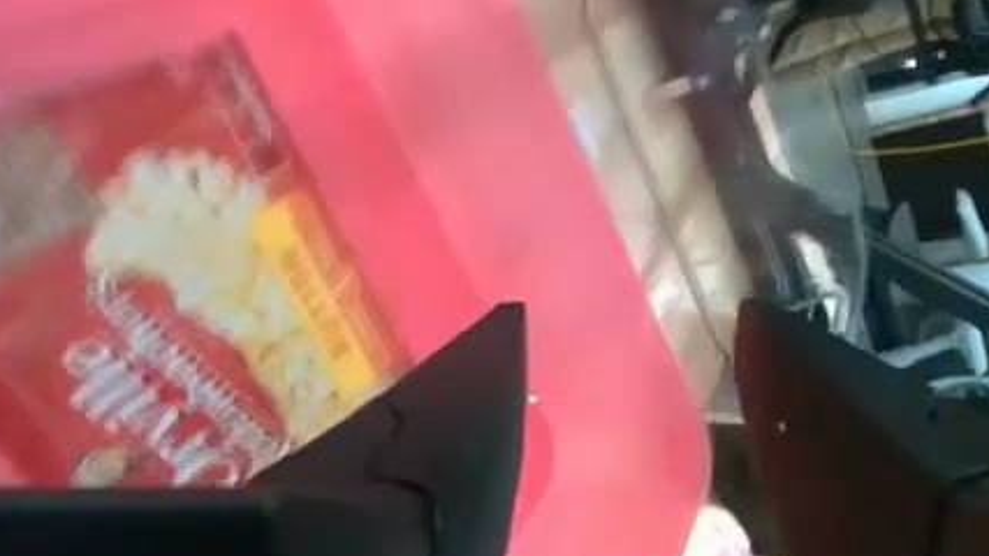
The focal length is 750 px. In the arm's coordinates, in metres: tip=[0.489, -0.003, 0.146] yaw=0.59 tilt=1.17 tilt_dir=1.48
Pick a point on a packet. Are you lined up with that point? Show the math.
Packet: pixel (174, 320)
Going straight down, the gripper lands at: (151, 418)
Error right in the image ≈ -0.001 m
Error up in the image ≈ 0.024 m
Image right, in the arm's axes = (cos(yaw), sin(yaw)) = (cos(0.59), sin(0.59)) = (0.831, 0.556)
Image up, in the arm's axes = (-sin(yaw), cos(yaw)) = (-0.556, 0.831)
Move = error right × image right + error up × image up = -0.001 × (0.831, 0.556) + 0.024 × (-0.556, 0.831) = (-0.014, 0.019) m
Goal = tip + move = (0.489, -0.003) + (-0.014, 0.019) = (0.475, 0.016) m
Distance to move = √((-0.014)² + 0.019²) = 0.024 m
Lined up (within 0.02 m)? 0.024 ≥ 0.02, so no
